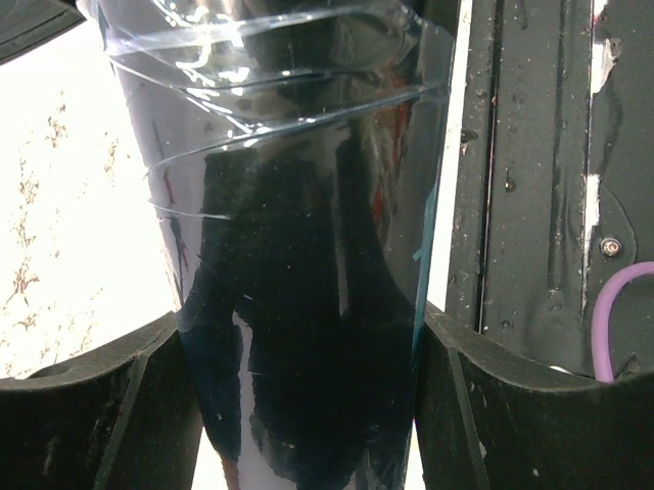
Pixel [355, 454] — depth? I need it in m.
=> Approximately 0.099 metres.
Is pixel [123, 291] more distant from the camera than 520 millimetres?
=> no
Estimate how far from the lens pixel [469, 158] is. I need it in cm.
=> The depth is 29.4 centimetres.
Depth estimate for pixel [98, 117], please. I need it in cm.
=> Looks like 37.5 centimetres.
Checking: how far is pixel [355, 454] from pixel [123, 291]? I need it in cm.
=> roughly 30.9 centimetres
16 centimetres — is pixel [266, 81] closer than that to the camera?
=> yes
